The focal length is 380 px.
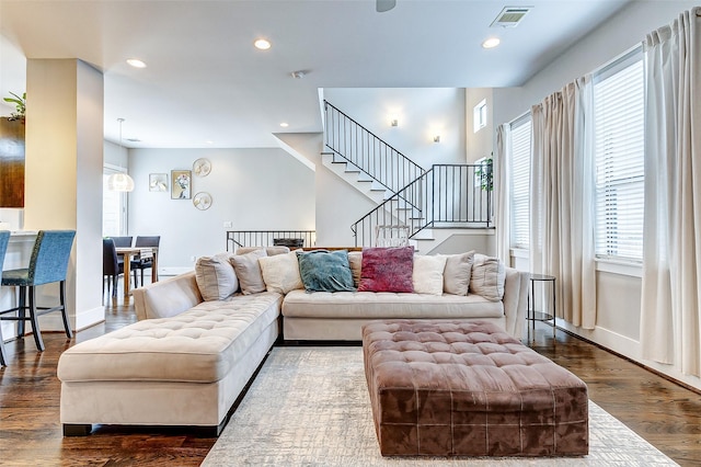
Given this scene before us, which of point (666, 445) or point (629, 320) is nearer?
point (666, 445)

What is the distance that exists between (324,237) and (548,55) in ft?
15.2

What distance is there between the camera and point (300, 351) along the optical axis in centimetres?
322

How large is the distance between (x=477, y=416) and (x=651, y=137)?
2.49 metres

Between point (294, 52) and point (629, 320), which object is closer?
point (629, 320)

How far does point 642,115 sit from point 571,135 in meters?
0.68

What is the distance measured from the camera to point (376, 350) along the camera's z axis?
2098 mm

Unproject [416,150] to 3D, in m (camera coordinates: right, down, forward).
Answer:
(1.46, -1.82, 8.27)

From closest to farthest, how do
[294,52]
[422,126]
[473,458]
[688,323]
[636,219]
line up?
[473,458], [688,323], [636,219], [294,52], [422,126]

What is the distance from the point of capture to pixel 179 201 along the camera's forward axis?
8953 millimetres

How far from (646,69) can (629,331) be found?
2050mm

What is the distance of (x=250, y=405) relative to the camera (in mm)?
2219

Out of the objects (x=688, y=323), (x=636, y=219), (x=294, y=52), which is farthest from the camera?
(x=294, y=52)

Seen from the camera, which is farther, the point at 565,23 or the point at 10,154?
the point at 10,154

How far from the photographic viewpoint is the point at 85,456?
1.75m

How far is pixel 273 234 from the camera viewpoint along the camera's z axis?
349 inches

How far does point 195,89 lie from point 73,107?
145 cm

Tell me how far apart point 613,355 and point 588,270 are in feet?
2.45

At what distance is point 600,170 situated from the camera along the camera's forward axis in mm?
3451

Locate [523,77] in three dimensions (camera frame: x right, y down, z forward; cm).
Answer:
(210, -190, 457)

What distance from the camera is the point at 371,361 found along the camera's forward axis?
6.57 feet

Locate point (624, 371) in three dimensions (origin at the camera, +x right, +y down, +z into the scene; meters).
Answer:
(2.04, 1.02, 2.80)

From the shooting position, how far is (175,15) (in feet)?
10.5
